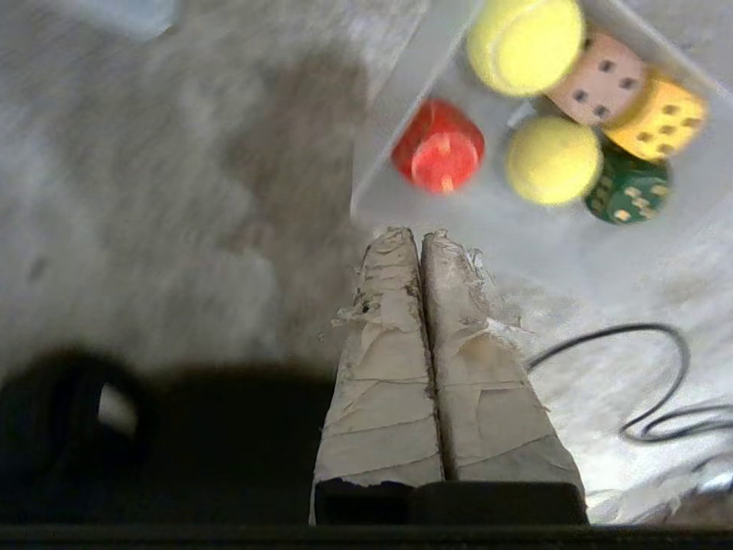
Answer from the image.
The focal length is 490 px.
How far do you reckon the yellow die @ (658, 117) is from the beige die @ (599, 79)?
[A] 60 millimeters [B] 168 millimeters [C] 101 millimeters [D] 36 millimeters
A
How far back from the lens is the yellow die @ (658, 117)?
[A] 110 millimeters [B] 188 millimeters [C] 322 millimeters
C
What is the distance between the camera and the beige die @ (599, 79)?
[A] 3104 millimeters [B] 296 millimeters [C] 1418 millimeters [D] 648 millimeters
B
